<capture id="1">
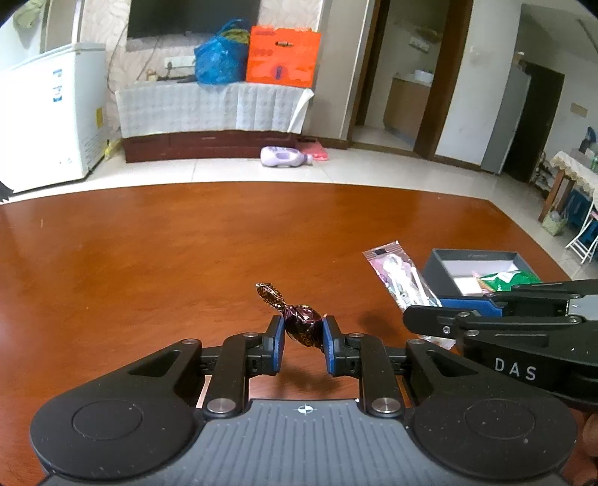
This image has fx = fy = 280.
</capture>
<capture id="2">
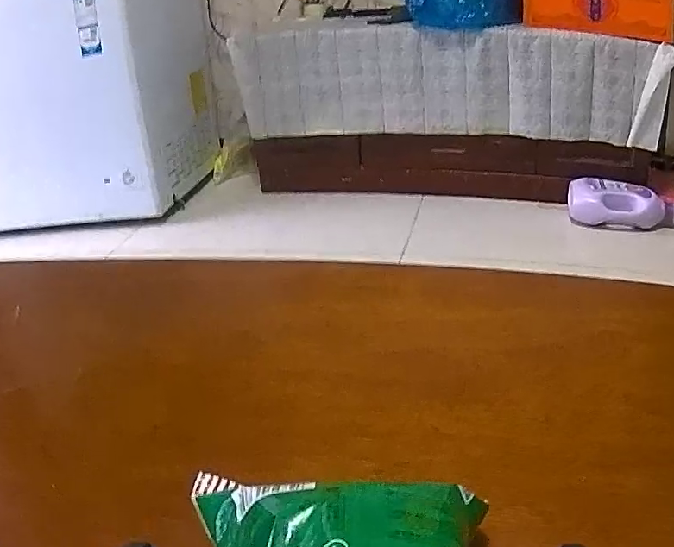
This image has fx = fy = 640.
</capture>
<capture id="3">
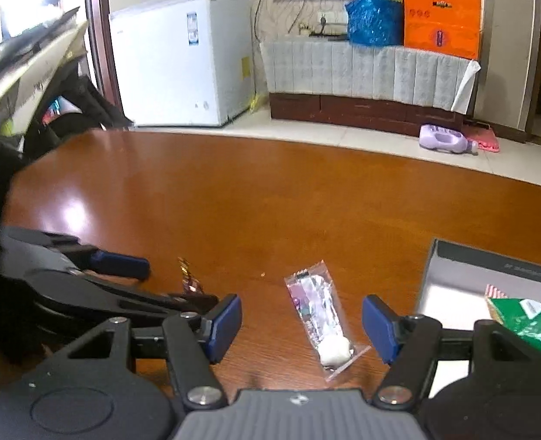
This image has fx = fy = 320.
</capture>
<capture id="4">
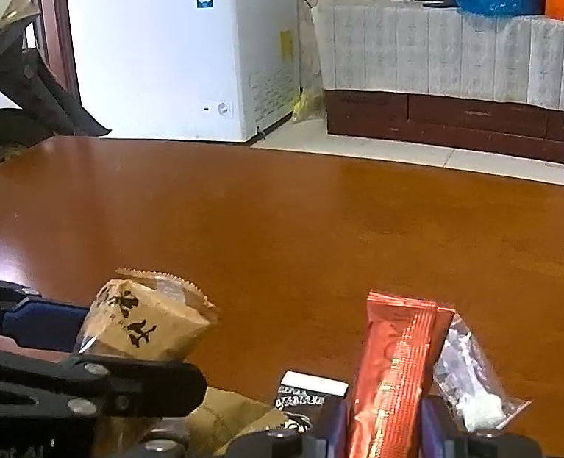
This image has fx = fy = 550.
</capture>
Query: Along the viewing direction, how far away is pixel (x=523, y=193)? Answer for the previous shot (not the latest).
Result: 0.38 m
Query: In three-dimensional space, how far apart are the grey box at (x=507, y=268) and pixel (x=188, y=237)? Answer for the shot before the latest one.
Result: 0.33 m
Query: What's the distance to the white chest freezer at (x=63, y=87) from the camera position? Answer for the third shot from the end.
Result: 1.90 m
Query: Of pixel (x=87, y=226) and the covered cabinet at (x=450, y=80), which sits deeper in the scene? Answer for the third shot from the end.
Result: pixel (x=87, y=226)
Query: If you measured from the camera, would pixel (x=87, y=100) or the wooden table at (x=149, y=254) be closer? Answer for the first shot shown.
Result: the wooden table at (x=149, y=254)
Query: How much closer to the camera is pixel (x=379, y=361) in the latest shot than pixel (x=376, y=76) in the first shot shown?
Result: 2.93 m
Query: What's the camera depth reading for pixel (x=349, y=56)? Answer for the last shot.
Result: 2.15 m
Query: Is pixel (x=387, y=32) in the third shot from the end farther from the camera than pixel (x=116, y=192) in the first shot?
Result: yes
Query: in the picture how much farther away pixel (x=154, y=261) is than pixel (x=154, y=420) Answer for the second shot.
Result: 0.20 m
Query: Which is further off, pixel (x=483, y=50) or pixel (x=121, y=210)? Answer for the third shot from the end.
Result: pixel (x=121, y=210)
